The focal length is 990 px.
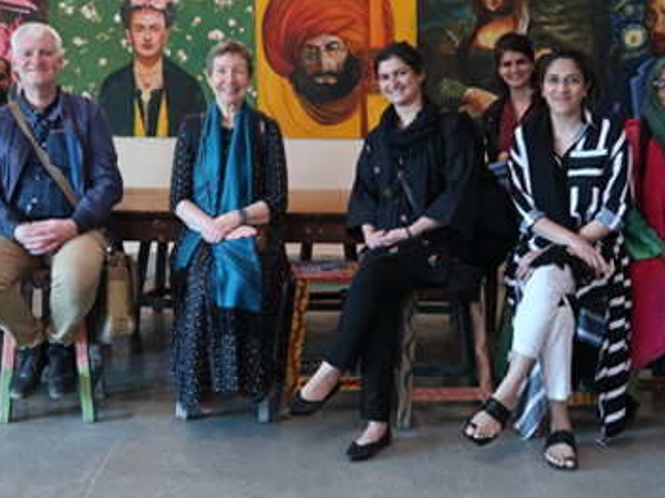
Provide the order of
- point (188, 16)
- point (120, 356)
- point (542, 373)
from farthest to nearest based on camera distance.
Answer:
1. point (188, 16)
2. point (120, 356)
3. point (542, 373)

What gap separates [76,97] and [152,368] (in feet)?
4.12

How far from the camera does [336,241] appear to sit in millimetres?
4026

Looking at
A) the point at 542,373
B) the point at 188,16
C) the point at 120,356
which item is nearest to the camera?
the point at 542,373

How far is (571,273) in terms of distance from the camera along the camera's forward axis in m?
3.42

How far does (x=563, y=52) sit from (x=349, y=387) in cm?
143

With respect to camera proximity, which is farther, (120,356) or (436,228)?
(120,356)

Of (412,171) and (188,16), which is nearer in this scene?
(412,171)

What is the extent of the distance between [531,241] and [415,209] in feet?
1.37

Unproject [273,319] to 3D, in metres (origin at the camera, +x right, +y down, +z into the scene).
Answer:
(-0.22, 0.26, 3.69)

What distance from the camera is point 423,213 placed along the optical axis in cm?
361

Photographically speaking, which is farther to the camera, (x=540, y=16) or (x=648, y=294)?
(x=540, y=16)

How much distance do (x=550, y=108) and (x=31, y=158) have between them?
1.93 metres

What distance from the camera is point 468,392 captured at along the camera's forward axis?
368 centimetres

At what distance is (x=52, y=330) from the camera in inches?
144

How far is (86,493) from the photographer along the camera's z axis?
9.46 ft

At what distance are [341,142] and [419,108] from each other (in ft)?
8.55

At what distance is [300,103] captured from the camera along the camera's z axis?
620 centimetres

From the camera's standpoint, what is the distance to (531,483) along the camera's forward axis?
3.08 metres

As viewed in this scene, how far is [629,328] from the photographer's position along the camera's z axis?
3.53 m

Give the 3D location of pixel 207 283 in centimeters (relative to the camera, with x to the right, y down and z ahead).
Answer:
(-45, 12, 356)

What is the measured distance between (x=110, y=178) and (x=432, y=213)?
1233mm

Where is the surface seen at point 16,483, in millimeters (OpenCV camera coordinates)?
(-950, 707, 2934)
